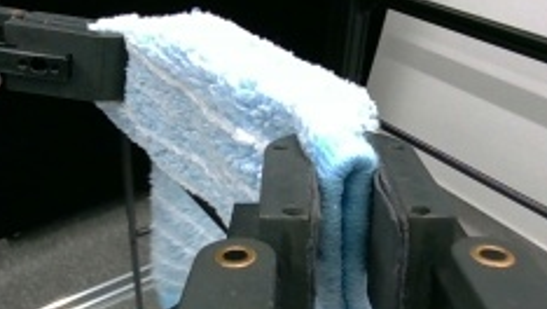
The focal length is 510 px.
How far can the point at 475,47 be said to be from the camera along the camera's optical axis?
1.387 meters

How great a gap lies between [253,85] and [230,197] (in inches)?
1.58

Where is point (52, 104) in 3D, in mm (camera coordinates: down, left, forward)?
(-120, 522, 1214)

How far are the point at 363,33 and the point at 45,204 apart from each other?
3.127 feet

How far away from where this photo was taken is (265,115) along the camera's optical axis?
0.135 metres

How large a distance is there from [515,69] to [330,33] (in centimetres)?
49.6

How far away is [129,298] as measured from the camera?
134.4 centimetres

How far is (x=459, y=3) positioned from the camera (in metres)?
1.371

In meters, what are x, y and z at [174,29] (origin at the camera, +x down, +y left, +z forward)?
(-0.043, 0.034, 0.174)

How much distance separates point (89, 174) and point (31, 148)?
17.8 cm

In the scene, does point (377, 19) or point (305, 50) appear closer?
point (377, 19)

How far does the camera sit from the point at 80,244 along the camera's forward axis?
149.3 cm

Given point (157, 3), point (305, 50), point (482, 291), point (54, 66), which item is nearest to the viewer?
point (482, 291)

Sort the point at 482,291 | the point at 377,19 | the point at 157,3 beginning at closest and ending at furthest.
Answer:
the point at 482,291 → the point at 157,3 → the point at 377,19

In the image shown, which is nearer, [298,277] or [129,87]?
[298,277]

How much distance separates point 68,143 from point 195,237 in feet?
3.980

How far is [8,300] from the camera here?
1.305 metres

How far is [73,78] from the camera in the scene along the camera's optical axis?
0.577ft

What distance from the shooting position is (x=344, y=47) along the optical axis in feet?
4.419

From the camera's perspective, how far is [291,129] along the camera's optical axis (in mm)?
124

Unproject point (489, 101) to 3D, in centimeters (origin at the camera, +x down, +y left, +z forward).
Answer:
(-14.7, -60.5, 139.3)

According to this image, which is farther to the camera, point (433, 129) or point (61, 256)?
point (433, 129)

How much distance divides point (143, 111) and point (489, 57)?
1.363 meters
